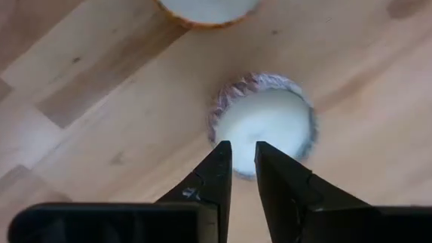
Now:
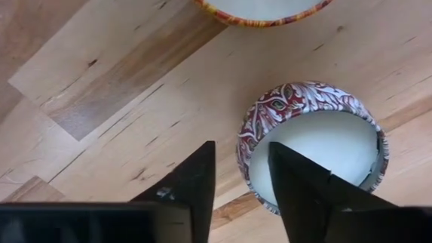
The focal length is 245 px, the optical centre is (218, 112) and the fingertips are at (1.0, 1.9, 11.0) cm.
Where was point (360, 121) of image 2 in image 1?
[297, 100]
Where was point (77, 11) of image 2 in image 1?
[64, 17]
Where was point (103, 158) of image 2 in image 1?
[85, 145]
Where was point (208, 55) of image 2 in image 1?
[175, 52]
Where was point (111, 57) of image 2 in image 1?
[93, 55]
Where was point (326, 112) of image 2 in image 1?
[274, 90]
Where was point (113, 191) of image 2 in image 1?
[94, 175]
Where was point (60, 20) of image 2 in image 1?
[49, 24]
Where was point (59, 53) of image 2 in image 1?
[47, 53]
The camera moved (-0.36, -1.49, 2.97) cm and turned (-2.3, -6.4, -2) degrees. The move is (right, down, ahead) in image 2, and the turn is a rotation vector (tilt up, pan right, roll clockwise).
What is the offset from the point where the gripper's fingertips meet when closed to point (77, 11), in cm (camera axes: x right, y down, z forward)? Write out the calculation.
Same point in image 1: (64, 17)
Lens distortion: small
Corrected for the turn = (64, 17) rotated by (2.3, 6.4, 2) degrees = (101, 7)
Parallax in x = 101 - 77 = 24 px
Pixels from centre = 101 - 218 = -117 px
Depth = (focal length * move right - pixels from centre * move ahead) / parallax = (245 * (-0.36) - (-117) * 2.97) / 24 = (-88.2 - (-347.49)) / 24 = 259.29 / 24 = 10.8 cm
Right of the camera = (x - centre x) * depth / focal length = (77 - 218) * 10.8 / 245 = -6.2 cm
Down from the camera = (y - centre y) * depth / focal length = (11 - 112) * 10.8 / 245 = -4.5 cm
From the fingertips = (right, down, depth) - fingertips = (-6.2, -4.5, 10.8) - (1.0, 1.9, 11.0) = (-7.2, -6.4, -0.2) cm
Between the fingers? no
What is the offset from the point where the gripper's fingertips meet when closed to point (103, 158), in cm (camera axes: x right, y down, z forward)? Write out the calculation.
Same point in image 1: (85, 145)
Lens distortion: small
Corrected for the turn = (85, 145) rotated by (2.3, 6.4, 2) degrees = (118, 130)
Parallax in y = 130 - 158 = -28 px
Pixels from centre = 130 - 112 = 18 px
Depth = (focal length * move down - pixels from centre * move ahead) / parallax = (245 * (-1.49) - 18 * 2.97) / (-28) = (-365.05 - 53.46) / (-28) = -418.51 / (-28) = 14.9 cm
Right of the camera = (x - centre x) * depth / focal length = (103 - 218) * 14.9 / 245 = -7.0 cm
Down from the camera = (y - centre y) * depth / focal length = (158 - 112) * 14.9 / 245 = 2.8 cm
From the fingertips = (right, down, depth) - fingertips = (-7.0, 2.8, 14.9) - (1.0, 1.9, 11.0) = (-8.0, 0.9, 3.9) cm
Between the fingers? no
